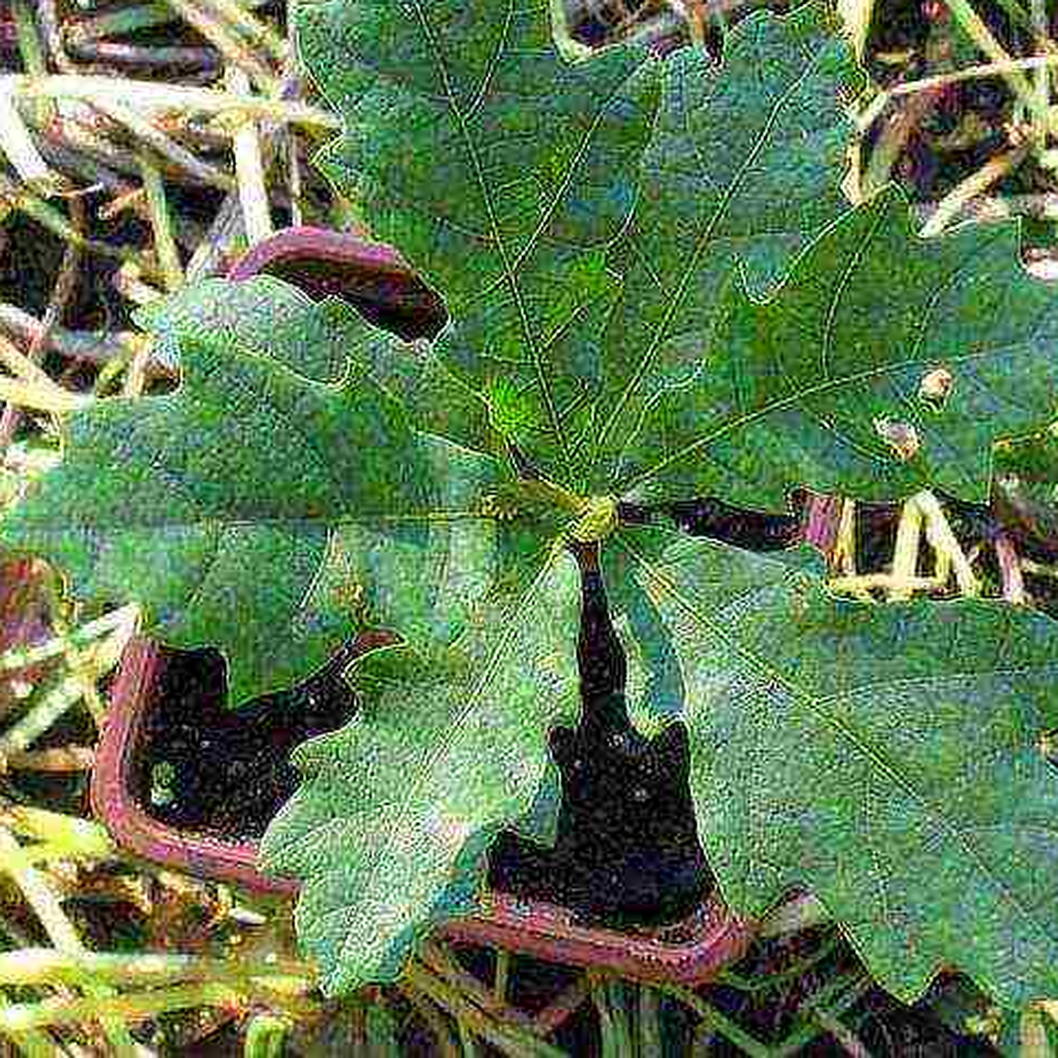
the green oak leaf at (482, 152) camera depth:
13 in
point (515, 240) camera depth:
13 in
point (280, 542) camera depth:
13 in
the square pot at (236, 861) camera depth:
15 in
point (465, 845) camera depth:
13 in
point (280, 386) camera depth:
12 in
